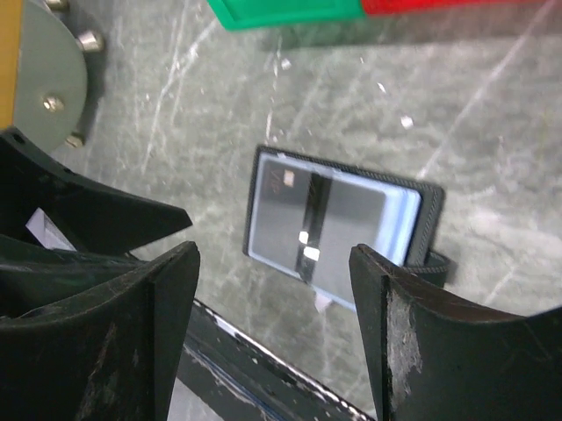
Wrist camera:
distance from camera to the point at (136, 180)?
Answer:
17.4 inches
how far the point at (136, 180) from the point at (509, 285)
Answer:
16.2 inches
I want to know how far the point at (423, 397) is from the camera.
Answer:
2.9 inches
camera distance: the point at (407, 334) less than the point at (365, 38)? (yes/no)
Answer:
yes
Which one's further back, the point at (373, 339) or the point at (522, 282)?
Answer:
the point at (522, 282)
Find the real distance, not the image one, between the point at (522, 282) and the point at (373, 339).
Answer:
5.4 inches
